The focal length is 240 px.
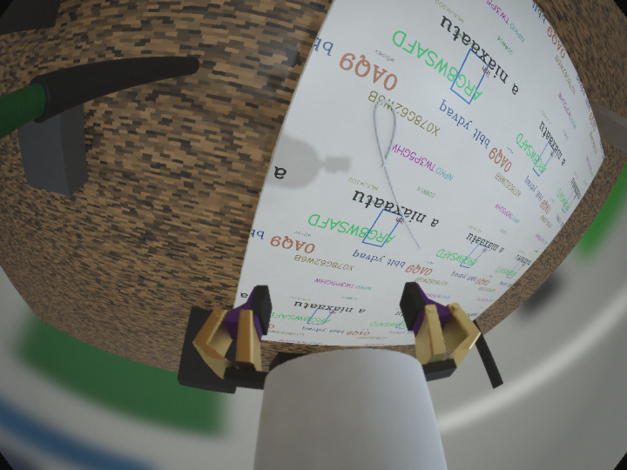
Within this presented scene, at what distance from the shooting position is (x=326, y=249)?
45.5 cm

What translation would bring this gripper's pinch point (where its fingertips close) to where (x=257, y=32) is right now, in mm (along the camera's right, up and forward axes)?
(-254, 901, 601)

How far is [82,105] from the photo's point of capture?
0.711 meters

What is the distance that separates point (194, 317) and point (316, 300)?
1755 mm

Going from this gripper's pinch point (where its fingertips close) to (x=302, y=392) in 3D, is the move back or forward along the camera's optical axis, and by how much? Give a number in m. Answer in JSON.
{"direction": "back", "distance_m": 0.075}

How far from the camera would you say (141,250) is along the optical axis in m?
1.432

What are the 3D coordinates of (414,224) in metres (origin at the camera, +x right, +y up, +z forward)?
(0.196, 0.021, 0.435)

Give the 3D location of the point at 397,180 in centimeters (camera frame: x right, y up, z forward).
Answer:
(13.9, 9.0, 37.0)

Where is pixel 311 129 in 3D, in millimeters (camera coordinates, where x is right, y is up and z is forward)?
(-3, 146, 305)

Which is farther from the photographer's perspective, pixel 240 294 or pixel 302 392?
pixel 240 294

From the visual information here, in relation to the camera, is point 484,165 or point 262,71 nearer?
point 484,165

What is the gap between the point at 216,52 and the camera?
765 millimetres

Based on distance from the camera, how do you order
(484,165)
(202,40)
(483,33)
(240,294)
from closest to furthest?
(483,33)
(484,165)
(240,294)
(202,40)

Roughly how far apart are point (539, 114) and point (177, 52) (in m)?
1.300

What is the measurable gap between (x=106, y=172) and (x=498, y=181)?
1.782 metres

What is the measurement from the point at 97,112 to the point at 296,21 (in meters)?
1.131

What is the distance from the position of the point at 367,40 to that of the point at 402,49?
5.0 cm

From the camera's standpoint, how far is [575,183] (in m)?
0.394

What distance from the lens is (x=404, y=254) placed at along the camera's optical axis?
0.489 metres

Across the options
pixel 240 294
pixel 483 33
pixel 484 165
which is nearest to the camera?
pixel 483 33

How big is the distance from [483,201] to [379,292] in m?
0.332

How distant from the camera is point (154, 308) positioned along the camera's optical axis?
1917 millimetres

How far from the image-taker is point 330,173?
1.157 ft

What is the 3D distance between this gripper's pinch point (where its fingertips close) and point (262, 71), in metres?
1.075

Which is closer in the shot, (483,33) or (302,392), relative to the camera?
(302,392)

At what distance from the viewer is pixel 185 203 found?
1245 millimetres

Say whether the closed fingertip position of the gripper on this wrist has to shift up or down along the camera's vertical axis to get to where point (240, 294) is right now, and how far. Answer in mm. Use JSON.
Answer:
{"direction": "down", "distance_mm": 104}
